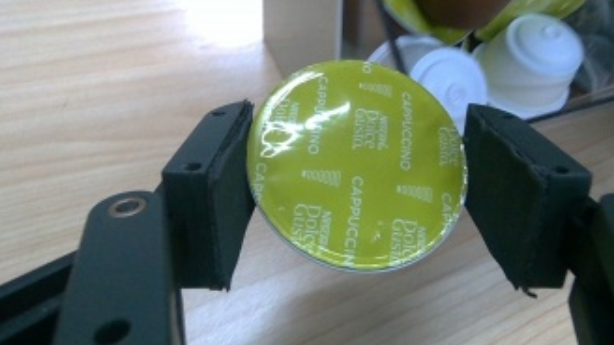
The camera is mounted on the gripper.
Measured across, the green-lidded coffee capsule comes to 51 mm.
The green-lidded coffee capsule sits 94 mm from the camera.
